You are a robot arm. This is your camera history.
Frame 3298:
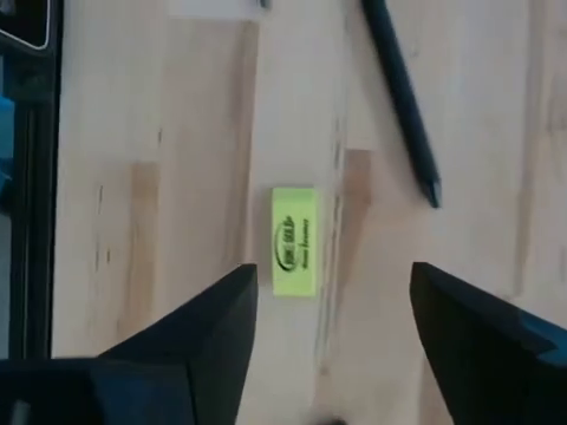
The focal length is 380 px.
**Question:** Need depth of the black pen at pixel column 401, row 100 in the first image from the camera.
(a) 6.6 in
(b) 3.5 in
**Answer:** (a) 6.6 in

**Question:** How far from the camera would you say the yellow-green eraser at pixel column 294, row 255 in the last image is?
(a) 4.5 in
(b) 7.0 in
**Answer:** (b) 7.0 in

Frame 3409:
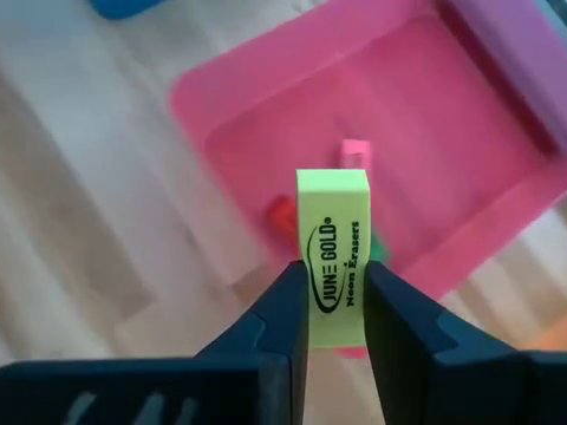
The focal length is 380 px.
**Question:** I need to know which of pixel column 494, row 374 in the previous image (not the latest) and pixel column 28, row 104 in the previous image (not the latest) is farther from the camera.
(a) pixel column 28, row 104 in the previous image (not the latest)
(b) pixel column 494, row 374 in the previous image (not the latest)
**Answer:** (a) pixel column 28, row 104 in the previous image (not the latest)

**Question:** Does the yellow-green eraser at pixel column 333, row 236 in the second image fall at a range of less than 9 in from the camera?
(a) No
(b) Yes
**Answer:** (b) Yes

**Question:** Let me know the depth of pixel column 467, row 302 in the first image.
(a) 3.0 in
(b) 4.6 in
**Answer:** (a) 3.0 in

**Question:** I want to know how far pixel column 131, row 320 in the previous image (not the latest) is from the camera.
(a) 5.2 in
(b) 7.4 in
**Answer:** (b) 7.4 in

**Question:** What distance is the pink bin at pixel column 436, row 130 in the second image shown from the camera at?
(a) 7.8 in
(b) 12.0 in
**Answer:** (b) 12.0 in

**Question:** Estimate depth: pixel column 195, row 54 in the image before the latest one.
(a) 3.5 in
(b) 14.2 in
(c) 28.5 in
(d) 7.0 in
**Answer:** (d) 7.0 in

